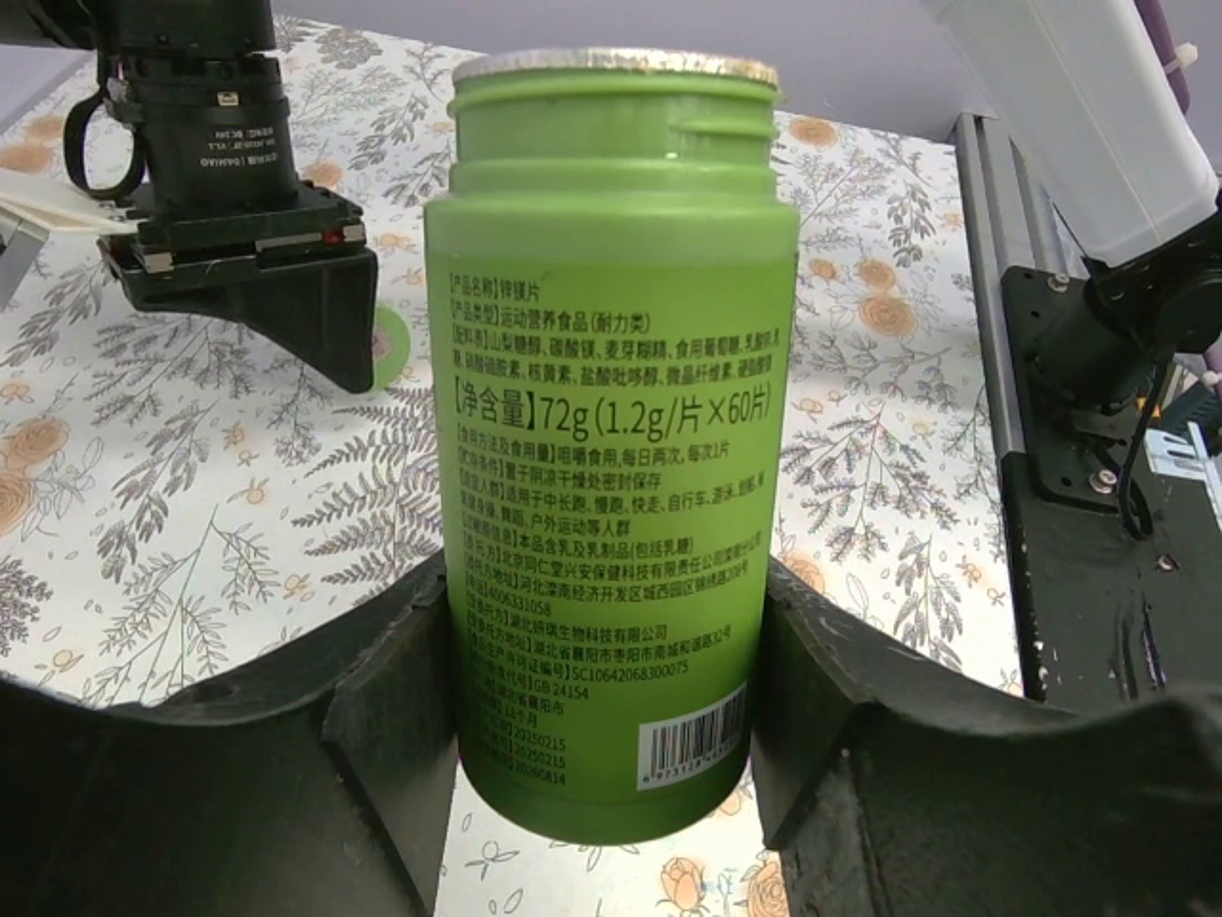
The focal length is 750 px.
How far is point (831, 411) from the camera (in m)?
0.453
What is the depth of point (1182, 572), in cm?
40.5
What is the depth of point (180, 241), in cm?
28.7
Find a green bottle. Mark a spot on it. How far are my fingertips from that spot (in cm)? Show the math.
Where the fingertips would meet: at (604, 562), depth ~ 14.9 cm
Green bottle: at (611, 440), depth ~ 8.6 cm
Ahead = object depth - fingertip depth = 8.6 - 14.9 = -6.3 cm
Right of the fingertips ~ 0.2 cm
Down from the fingertips ~ -2.2 cm
Total distance = sqrt(ahead**2 + right**2 + down**2) = sqrt((-6.3)**2 + 0.2**2 + (-2.2)**2) = 6.7 cm
